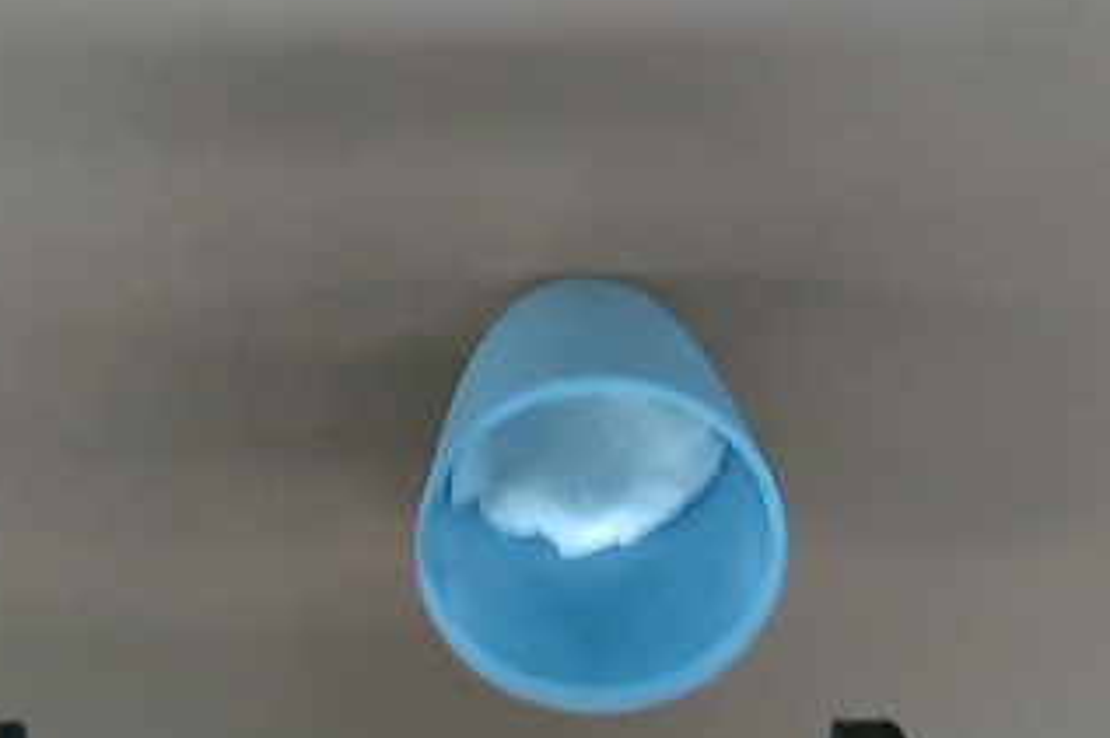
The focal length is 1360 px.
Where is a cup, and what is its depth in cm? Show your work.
Location: (635, 624)
Edge pixels: (421, 590), (743, 420)
Apparent size = sqrt((743 - 421)^2 + (590 - 420)^2) = 364 px
Real size ≈ 8.1 cm
Depth = focal length * real size / apparent size = 1360 * 8.1 / 364 = 30.3 cm
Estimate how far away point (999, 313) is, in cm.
38.3
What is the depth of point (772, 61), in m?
0.362
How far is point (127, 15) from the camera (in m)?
0.358
